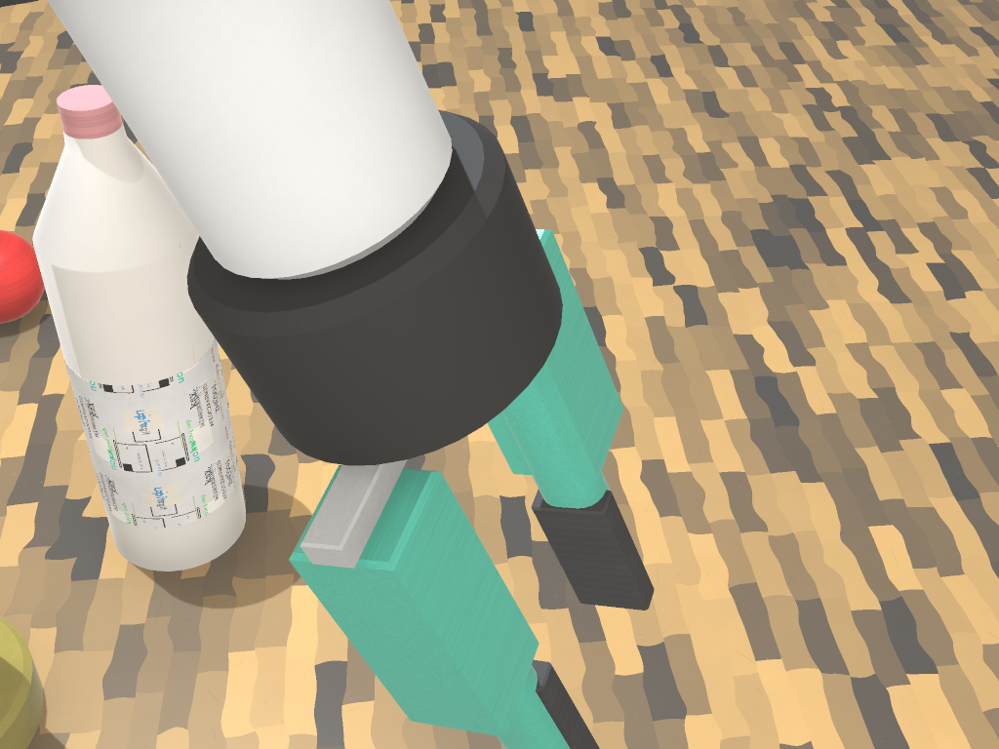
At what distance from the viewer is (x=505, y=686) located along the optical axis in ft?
0.775

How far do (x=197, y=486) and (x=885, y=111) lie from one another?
2.912 feet

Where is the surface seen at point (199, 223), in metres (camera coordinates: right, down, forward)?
(-0.046, -0.023, 0.187)

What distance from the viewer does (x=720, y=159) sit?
1224mm

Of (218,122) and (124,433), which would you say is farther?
(124,433)

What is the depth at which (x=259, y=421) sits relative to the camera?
906 millimetres

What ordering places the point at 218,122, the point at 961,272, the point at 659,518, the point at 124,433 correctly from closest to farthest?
1. the point at 218,122
2. the point at 124,433
3. the point at 659,518
4. the point at 961,272

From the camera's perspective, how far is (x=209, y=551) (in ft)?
2.600

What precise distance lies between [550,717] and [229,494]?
558mm

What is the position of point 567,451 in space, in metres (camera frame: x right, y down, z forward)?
(0.015, 0.017, 0.271)

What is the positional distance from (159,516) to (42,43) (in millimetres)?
881

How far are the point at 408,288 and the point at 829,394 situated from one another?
0.800 meters

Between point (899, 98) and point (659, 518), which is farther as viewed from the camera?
point (899, 98)

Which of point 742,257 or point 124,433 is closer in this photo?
point 124,433

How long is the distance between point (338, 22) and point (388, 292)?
0.130ft

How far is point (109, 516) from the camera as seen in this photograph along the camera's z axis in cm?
78.2

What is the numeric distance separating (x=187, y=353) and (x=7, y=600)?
214mm

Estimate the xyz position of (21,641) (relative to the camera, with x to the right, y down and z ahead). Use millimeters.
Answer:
(-275, 154, 704)

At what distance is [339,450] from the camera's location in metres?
0.205

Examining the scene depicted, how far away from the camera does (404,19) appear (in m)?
1.491

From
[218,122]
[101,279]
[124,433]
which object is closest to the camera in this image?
[218,122]

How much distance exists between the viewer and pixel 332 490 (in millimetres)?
209

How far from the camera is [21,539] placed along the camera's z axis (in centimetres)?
81.1
